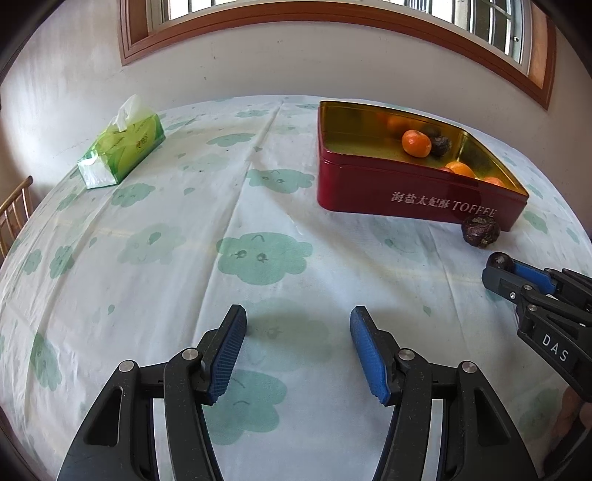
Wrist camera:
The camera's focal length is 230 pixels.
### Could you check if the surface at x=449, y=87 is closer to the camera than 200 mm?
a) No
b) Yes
a

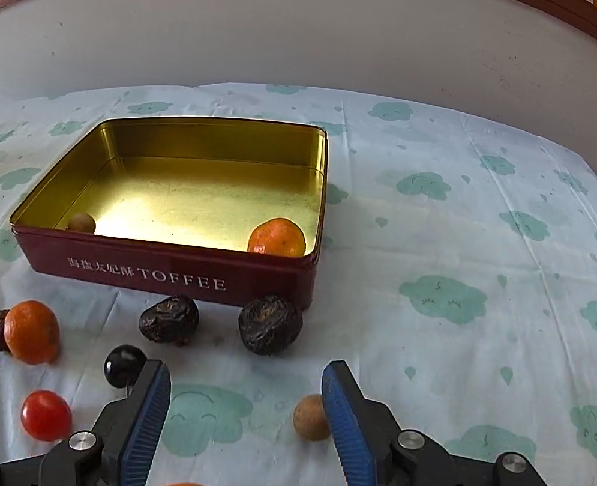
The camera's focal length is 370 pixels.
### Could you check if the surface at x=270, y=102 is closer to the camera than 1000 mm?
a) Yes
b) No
a

